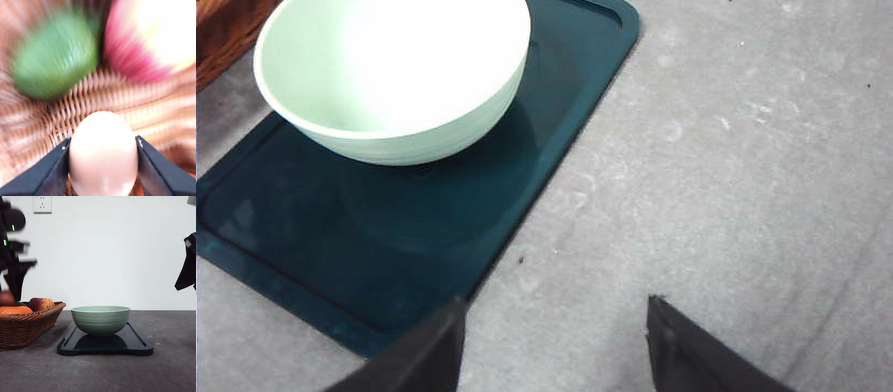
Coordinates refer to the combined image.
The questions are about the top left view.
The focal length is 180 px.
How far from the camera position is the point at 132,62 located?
0.414 feet

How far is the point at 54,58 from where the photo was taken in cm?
13.6

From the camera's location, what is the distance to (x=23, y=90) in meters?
0.151

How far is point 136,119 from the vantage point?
7.59 inches

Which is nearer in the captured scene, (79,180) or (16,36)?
(79,180)

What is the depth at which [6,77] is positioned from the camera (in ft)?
0.524

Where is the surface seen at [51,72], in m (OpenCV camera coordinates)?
(-0.034, -0.019, 0.139)

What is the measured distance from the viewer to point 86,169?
97 mm

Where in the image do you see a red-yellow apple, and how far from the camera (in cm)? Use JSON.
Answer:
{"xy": [165, 36], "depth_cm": 11.9}

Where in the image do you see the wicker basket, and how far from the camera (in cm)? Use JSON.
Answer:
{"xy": [91, 102], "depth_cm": 19.1}

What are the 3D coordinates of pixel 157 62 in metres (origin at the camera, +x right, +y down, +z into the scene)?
(0.040, -0.024, 0.123)

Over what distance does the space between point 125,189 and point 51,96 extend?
9.1cm

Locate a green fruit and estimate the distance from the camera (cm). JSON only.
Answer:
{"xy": [55, 55], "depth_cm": 13.6}

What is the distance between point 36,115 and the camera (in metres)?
0.180

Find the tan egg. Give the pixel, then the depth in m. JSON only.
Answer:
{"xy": [102, 153], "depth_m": 0.095}

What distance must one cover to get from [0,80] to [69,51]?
6.3cm

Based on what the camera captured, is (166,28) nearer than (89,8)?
Yes

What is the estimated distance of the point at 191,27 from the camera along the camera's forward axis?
0.396 ft

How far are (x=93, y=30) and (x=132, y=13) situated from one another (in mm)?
39

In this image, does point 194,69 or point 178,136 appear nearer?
point 194,69

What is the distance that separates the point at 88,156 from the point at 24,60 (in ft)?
0.282
